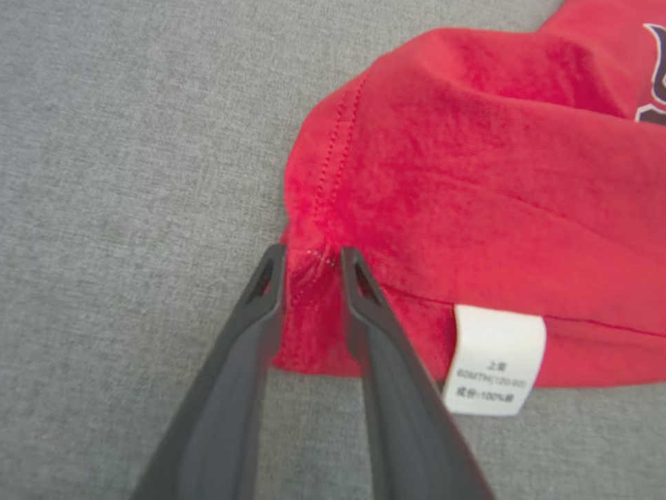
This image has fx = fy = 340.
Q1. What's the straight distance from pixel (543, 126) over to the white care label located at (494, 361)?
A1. Approximately 7.3 cm

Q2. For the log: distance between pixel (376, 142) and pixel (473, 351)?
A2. Approximately 6.7 cm

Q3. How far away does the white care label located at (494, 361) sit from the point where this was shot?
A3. Approximately 9.5 cm

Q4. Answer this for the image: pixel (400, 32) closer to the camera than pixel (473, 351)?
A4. No

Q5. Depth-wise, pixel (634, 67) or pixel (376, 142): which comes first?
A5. Pixel (376, 142)

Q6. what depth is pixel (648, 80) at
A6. Approximately 16.1 cm

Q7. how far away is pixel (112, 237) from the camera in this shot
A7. Approximately 9.5 cm

